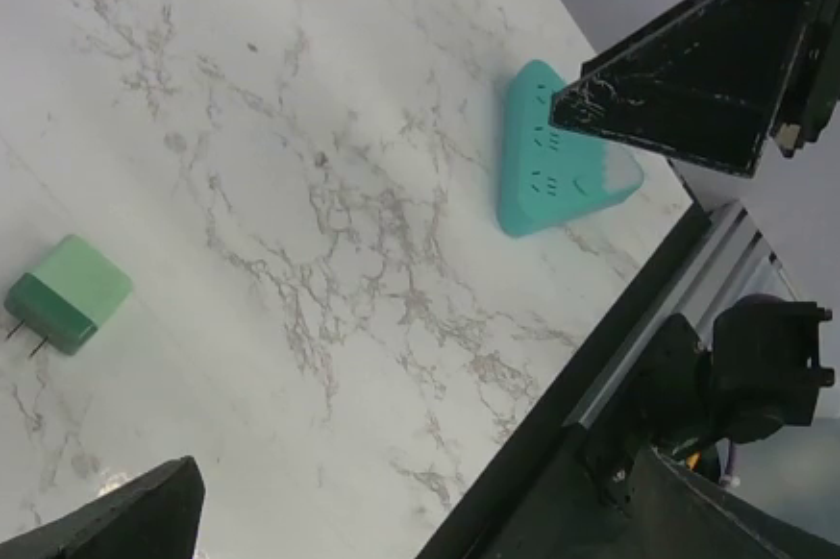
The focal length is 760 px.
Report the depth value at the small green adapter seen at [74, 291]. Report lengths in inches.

14.1 inches.

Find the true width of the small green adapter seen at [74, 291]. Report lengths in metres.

0.048 metres.

